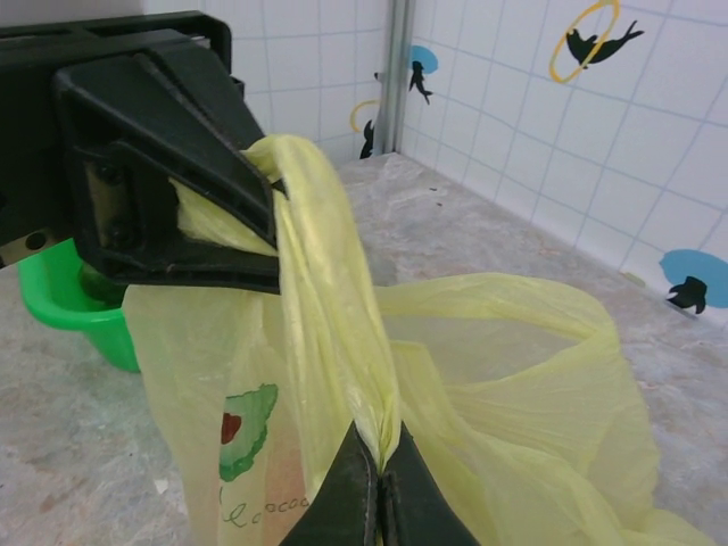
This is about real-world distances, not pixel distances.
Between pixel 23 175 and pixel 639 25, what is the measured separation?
598mm

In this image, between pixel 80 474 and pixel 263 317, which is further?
pixel 80 474

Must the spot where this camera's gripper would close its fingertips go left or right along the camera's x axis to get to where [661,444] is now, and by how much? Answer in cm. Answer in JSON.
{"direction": "right", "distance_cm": 24.1}

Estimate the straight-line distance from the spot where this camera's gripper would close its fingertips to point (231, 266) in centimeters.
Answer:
6.1

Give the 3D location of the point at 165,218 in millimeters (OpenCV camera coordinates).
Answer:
(-60, -16, 132)

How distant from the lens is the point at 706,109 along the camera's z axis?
0.464 meters

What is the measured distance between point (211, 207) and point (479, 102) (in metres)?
0.668

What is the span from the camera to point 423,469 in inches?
2.67

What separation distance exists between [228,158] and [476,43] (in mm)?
675

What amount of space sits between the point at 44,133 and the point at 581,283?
21.75 inches

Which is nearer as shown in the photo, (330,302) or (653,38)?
(330,302)

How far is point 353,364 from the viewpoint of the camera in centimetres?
9.7

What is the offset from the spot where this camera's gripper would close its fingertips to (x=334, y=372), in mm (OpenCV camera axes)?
(-9, -13, 4)

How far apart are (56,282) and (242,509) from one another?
1.023ft

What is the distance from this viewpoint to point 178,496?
1.018 ft

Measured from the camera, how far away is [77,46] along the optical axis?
0.111 metres

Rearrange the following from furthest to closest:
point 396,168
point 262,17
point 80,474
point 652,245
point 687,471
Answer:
1. point 396,168
2. point 262,17
3. point 652,245
4. point 687,471
5. point 80,474

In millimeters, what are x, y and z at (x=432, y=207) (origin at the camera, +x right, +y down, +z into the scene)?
(98, -100, 677)

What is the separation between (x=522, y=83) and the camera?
2.064ft

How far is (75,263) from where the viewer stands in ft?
1.488

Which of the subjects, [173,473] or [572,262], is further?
[572,262]

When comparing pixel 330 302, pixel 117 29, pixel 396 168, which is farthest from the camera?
pixel 396 168

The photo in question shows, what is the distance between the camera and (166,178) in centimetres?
12.5

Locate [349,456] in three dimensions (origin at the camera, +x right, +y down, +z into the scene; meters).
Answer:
(-0.003, 0.030, 0.072)

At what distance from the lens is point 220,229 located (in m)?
0.127

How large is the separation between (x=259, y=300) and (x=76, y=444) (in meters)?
0.303

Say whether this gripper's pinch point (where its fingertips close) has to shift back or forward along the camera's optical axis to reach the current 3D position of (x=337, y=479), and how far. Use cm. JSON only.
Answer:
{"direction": "back", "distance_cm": 3.0}
